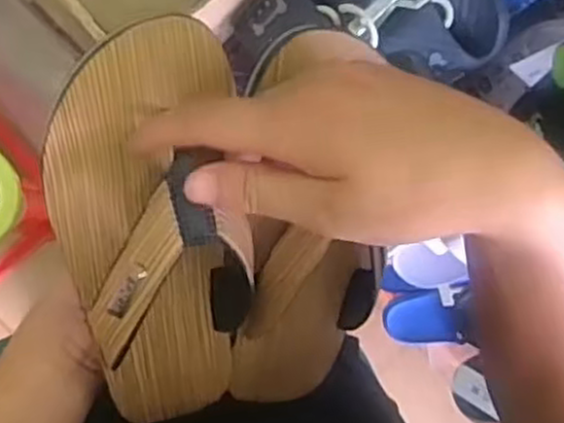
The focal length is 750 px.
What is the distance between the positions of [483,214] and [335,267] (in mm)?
174

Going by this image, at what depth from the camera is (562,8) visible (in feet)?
2.67

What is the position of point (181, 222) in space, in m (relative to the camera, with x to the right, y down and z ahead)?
(-0.047, 0.005, 0.351)

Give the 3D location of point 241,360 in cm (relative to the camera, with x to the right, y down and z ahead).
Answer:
(-2.5, 9.4, 46.9)

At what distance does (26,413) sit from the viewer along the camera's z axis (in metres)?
0.44

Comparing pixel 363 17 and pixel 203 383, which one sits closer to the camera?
pixel 203 383

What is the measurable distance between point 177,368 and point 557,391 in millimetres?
215

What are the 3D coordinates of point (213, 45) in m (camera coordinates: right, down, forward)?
(-0.033, -0.080, 0.359)

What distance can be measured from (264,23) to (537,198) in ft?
1.70

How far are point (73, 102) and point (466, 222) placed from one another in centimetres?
18.2

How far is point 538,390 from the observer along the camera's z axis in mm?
413

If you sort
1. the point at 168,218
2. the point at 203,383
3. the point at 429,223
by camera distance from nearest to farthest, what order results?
the point at 429,223 < the point at 168,218 < the point at 203,383

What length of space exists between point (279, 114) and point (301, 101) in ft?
0.04

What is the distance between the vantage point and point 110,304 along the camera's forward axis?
1.194ft

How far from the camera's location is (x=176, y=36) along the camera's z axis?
0.35 m

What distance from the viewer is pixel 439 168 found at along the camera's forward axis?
295 millimetres

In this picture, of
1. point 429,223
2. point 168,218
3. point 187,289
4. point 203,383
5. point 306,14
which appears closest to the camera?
point 429,223

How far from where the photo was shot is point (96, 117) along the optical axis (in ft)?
1.15

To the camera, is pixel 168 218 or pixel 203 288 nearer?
pixel 168 218

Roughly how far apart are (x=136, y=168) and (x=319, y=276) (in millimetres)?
147

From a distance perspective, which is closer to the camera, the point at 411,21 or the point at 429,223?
the point at 429,223

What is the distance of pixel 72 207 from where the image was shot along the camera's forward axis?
368 mm

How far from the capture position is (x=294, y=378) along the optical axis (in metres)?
0.50
